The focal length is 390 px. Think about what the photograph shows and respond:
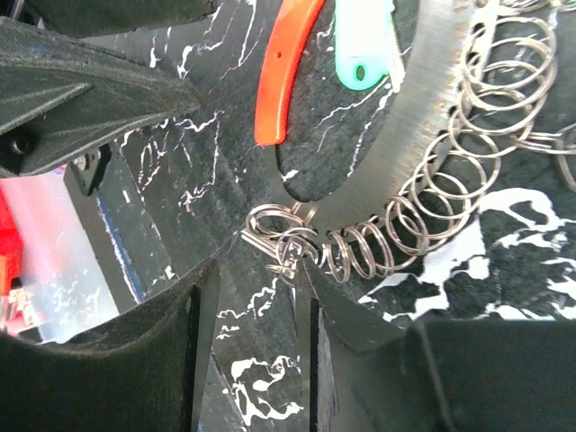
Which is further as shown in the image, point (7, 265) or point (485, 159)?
point (7, 265)

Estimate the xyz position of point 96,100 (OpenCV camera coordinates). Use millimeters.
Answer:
(-64, -39, 128)

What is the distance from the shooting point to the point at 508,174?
0.123 metres

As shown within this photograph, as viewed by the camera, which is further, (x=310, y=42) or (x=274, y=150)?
(x=274, y=150)

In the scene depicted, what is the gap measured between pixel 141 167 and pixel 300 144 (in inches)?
6.11

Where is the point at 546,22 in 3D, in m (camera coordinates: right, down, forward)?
(0.072, -0.054, 0.110)

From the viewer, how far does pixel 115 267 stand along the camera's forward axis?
349 millimetres

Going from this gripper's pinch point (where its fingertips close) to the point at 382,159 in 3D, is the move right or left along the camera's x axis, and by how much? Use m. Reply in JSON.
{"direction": "right", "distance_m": 0.049}

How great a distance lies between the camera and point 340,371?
0.202ft

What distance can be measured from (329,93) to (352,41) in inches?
0.87

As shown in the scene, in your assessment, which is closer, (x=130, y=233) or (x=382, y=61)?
(x=382, y=61)

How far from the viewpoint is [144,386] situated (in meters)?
0.064

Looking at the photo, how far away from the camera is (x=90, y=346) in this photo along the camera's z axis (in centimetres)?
6.2

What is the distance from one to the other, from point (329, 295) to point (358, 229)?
0.067m

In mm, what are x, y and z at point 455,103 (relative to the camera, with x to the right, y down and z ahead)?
(55, -37, 129)

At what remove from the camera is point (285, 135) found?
182 millimetres

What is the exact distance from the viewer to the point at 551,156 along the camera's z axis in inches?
4.53

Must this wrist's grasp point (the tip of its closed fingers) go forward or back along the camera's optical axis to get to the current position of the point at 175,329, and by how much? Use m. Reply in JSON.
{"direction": "back", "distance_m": 0.065}

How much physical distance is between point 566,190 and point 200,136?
179 millimetres

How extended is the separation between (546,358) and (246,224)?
0.610 ft

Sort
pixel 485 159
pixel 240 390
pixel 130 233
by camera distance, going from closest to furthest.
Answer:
pixel 485 159, pixel 240 390, pixel 130 233

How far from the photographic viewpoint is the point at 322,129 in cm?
16.8

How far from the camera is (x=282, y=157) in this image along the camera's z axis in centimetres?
18.7

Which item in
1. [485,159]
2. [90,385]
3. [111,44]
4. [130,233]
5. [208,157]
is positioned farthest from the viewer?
[130,233]

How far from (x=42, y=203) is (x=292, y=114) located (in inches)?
17.09

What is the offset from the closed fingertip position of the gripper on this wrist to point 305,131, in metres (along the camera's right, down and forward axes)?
(0.020, -0.057, 0.026)

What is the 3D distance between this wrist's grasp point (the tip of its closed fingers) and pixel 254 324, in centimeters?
8.8
